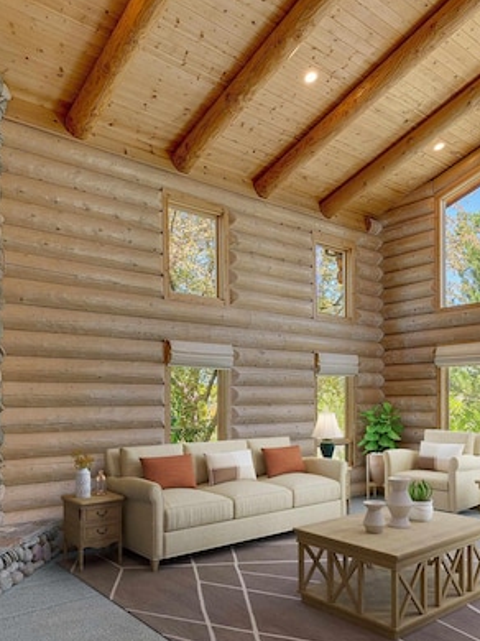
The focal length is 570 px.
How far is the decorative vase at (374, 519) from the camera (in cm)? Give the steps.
Edge pixels: (374, 499), (374, 534)
Real size ≈ 23.9 cm
Size in pixels = 534 - 499 = 35 px
Depth = focal length × real size / size in pixels = 570 × 23.9 / 35 = 389.2 cm
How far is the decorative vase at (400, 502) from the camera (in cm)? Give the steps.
Edge pixels: (398, 475), (398, 528)
Real size ≈ 37.5 cm
Size in pixels = 528 - 475 = 53 px
Depth = focal length × real size / size in pixels = 570 × 37.5 / 53 = 403.3 cm
